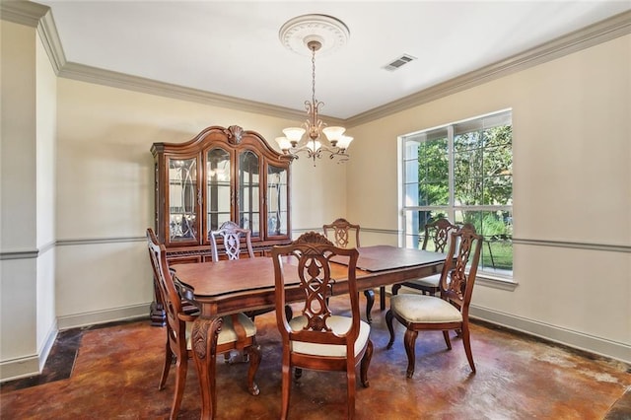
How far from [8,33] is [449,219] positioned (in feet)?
14.2

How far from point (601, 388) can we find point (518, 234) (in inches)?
53.9

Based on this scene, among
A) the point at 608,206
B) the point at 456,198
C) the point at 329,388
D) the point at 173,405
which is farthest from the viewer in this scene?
the point at 456,198

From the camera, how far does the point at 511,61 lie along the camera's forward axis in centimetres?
300

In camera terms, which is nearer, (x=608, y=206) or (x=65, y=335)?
(x=608, y=206)

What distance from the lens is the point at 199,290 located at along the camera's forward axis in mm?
1724

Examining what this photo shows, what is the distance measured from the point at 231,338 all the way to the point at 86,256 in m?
2.28

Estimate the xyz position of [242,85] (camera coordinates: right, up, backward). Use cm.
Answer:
(-85, 144, -361)

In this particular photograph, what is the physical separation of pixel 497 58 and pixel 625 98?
3.48 feet

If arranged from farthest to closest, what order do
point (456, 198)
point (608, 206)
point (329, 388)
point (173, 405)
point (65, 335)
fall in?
point (456, 198) > point (65, 335) > point (608, 206) > point (329, 388) > point (173, 405)

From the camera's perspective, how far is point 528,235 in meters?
2.96

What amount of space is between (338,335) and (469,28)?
2517 millimetres

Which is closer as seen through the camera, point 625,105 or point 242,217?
point 625,105

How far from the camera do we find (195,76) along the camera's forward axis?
132 inches

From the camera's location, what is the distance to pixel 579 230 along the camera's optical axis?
2.63 meters

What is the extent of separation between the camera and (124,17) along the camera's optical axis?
2338mm

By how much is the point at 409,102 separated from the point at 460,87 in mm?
688

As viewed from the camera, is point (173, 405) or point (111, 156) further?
point (111, 156)

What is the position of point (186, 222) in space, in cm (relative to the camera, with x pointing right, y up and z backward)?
(-139, -13, -336)

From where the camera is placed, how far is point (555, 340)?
2754mm

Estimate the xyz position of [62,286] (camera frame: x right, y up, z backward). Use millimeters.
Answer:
(-2505, -757, -3090)

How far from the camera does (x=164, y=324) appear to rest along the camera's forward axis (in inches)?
127

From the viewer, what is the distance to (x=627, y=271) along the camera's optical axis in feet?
7.86
